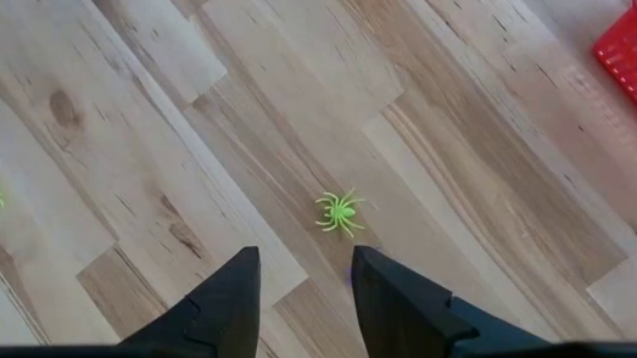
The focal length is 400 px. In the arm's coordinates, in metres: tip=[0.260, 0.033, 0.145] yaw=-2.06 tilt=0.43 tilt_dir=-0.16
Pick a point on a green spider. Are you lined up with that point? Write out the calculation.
Green spider: at (337, 207)
Where the gripper would land: (323, 234)
Offset right in the picture ≈ 0.009 m
Offset up in the picture ≈ 0.017 m
Picture right, in the arm's axes = (cos(yaw), sin(yaw)) = (cos(-2.06), sin(-2.06)) = (-0.470, -0.883)
Picture up, in the arm's axes = (-sin(yaw), cos(yaw)) = (0.883, -0.470)
Move = offset right * picture right + offset up * picture up = 0.009 * (-0.470, -0.883) + 0.017 * (0.883, -0.470) = (0.011, -0.016) m
Target = tip + move = (0.260, 0.033) + (0.011, -0.016) = (0.271, 0.017) m
Distance to move = sqrt(0.011^2 + (-0.016)^2) = 0.019 m
Lined up (within 0.02 m)? 0.019 < 0.02, so yes
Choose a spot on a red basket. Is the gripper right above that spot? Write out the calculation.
Red basket: at (625, 48)
Where the gripper would land: (323, 234)
Offset right in the picture ≈ 0.177 m
Offset up in the picture ≈ 0.111 m
Picture right, in the arm's axes = (cos(yaw), sin(yaw)) = (cos(-2.06), sin(-2.06)) = (-0.470, -0.883)
Picture up, in the arm's axes = (-sin(yaw), cos(yaw)) = (0.883, -0.470)
Move = offset right * picture right + offset up * picture up = 0.177 * (-0.470, -0.883) + 0.111 * (0.883, -0.470) = (0.015, -0.208) m
Target = tip + move = (0.260, 0.033) + (0.015, -0.208) = (0.275, -0.175) m
Distance to move = sqrt(0.015^2 + (-0.208)^2) = 0.209 m
Lined up (within 0.02 m)? 0.209 >= 0.02, so no
